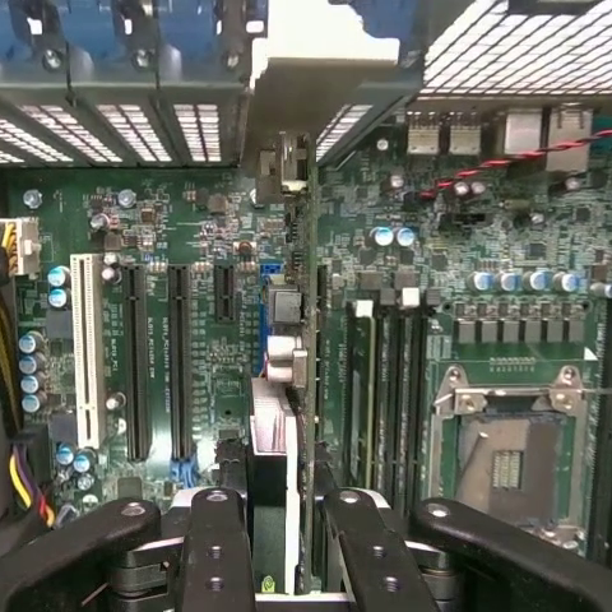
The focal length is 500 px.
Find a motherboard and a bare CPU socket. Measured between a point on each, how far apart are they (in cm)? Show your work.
Motherboard: at (219, 217), depth ≈ 22.6 cm
Bare CPU socket: at (505, 453), depth ≈ 24.1 cm
Gap across the image ≈ 17.7 cm
Depth gap = 24.1 − 22.6 = 1.5 cm
Straight-line distance = √(gap across the image² + depth gap²) = √(17.7² + 1.5²) = 17.8 cm
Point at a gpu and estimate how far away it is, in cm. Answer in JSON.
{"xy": [274, 440], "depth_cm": 12.3}
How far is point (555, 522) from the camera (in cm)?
24.4
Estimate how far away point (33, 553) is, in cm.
8.7
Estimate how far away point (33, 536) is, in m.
0.184
